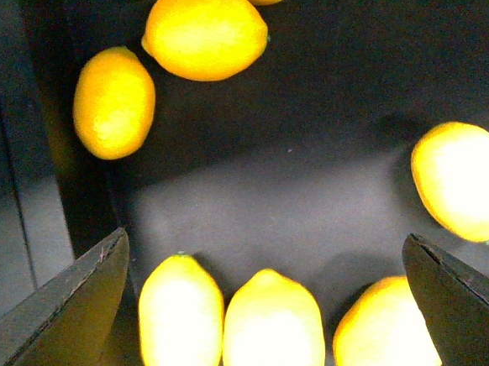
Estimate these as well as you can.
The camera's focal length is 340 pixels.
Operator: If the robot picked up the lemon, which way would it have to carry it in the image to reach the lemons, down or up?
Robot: Up.
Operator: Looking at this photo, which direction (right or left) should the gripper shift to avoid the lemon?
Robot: Left.
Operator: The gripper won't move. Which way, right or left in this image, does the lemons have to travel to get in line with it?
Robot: Right.
